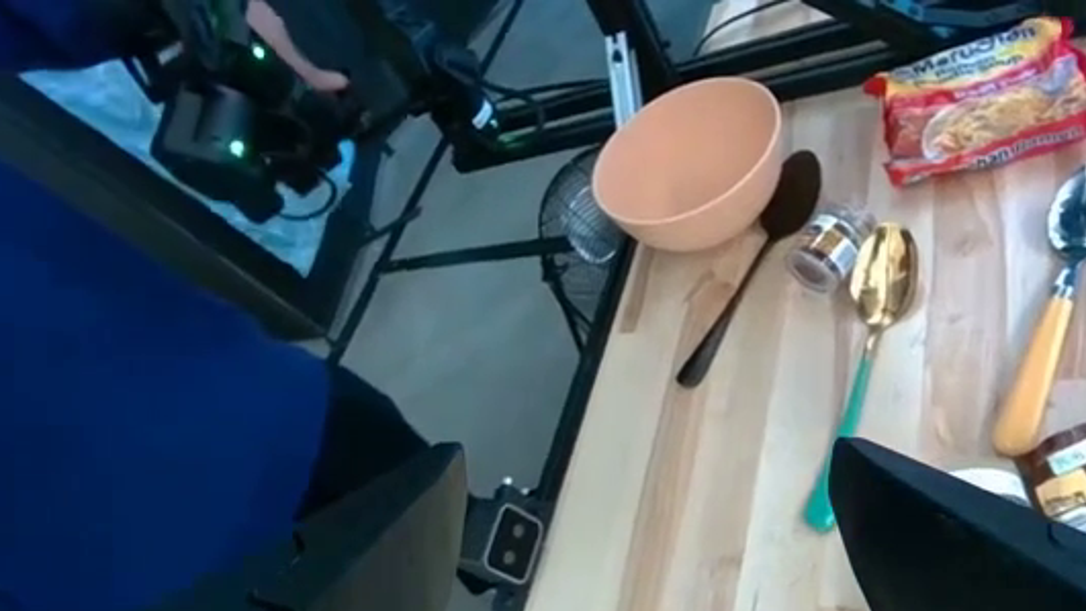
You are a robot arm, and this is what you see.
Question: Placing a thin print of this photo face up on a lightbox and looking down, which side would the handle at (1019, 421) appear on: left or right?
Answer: right

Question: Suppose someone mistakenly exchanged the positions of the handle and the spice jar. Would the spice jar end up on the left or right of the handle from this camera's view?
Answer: right

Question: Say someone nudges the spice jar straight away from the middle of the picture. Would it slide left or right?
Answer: right

